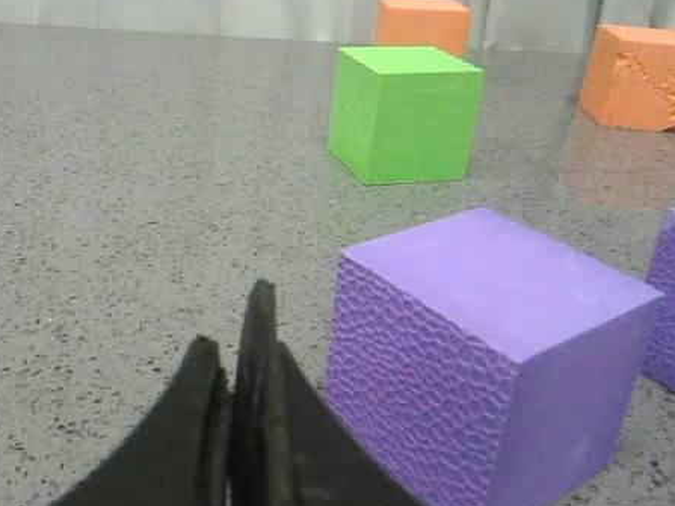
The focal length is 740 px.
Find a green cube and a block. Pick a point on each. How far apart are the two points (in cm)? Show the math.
Green cube: at (403, 100), depth ≈ 38.5 cm
Block: at (488, 349), depth ≈ 16.7 cm
Offset across the image ≈ 9.6 cm
Depth offset = 38.5 − 16.7 = 21.8 cm
Distance = √(offset across the image² + depth offset²) = √(9.6² + 21.8²) = 23.8 cm
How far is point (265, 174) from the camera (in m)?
0.41
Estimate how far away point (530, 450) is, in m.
0.18
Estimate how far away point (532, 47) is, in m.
0.73
